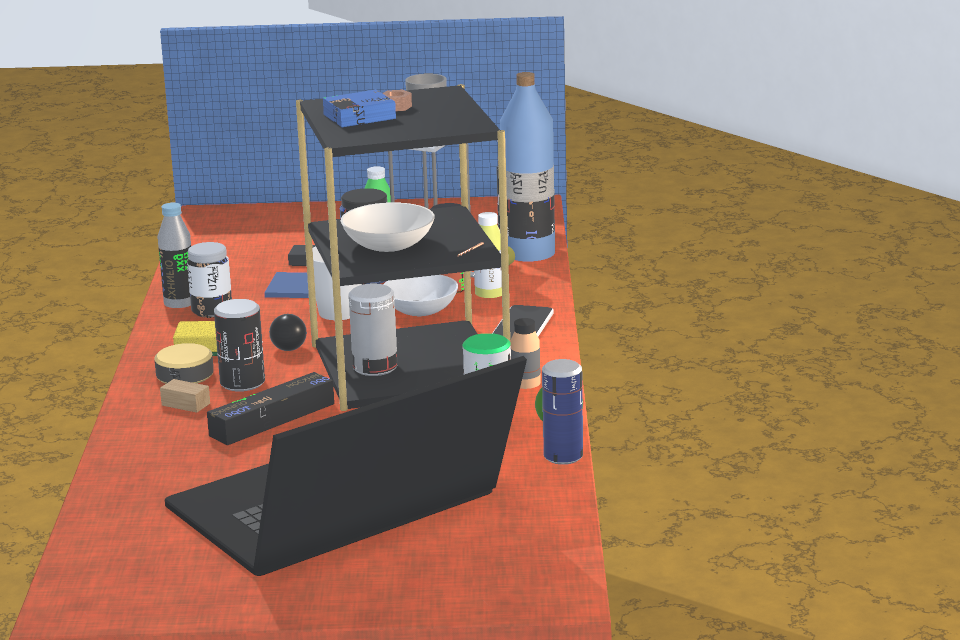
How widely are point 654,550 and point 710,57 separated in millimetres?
2858

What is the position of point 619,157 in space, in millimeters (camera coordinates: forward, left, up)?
(6457, -436, 508)

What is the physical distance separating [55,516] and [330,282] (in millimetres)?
1380

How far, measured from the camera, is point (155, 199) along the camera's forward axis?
6.213m

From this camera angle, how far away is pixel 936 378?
4.844 metres

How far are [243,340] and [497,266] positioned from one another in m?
0.384

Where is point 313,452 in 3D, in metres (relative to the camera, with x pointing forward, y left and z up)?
(2.410, 0.194, -0.155)

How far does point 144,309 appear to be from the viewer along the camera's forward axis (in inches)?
130.38

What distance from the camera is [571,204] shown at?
6.060 metres

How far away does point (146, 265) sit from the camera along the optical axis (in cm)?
569.4

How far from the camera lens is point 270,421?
287.9 centimetres

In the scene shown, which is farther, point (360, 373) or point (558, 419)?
point (360, 373)

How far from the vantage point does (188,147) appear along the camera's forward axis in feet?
12.262

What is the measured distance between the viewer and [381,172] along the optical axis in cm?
348.4

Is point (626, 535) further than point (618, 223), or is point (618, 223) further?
point (618, 223)

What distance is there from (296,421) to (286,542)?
43.5cm

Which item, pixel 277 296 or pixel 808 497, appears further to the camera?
pixel 808 497
